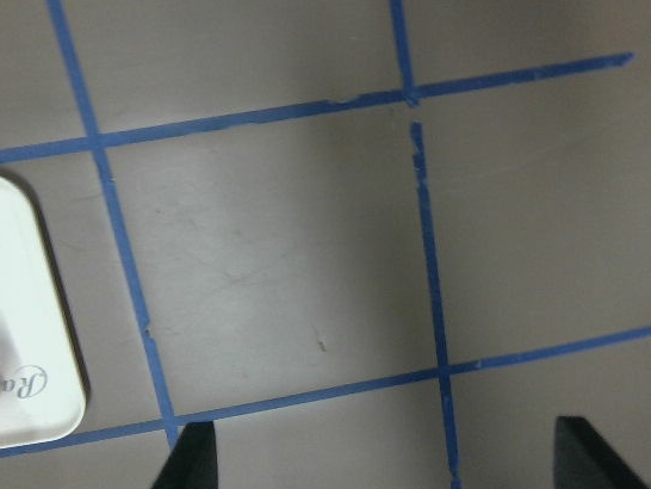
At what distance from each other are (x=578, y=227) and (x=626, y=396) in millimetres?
169

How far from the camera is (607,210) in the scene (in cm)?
45.5

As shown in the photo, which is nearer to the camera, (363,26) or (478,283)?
(363,26)

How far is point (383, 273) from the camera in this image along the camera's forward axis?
1.510 ft

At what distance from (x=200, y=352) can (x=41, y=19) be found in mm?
282

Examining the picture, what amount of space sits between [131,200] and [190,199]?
0.148 ft

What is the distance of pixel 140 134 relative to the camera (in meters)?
0.425

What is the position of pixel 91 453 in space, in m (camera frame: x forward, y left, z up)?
(0.489, 0.203, -0.182)

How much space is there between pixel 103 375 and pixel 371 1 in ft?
1.215

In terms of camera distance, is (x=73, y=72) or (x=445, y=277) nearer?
(x=73, y=72)

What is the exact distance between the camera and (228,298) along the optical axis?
0.460 m

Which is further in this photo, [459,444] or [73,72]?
[459,444]

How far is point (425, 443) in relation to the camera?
0.499 m

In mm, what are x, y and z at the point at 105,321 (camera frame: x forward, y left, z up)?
(460, 180, -63)

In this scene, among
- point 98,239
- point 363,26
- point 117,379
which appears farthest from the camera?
point 117,379

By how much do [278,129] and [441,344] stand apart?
22.8 centimetres

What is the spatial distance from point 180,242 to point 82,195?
0.082 m

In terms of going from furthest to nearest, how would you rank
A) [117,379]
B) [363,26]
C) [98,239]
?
[117,379] > [98,239] > [363,26]

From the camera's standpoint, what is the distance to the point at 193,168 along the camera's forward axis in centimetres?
43.3

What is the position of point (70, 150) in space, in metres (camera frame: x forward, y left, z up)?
(0.426, 0.195, 0.072)

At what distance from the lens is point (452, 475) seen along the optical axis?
1.669ft

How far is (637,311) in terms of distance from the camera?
0.477 metres

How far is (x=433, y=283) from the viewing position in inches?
18.26
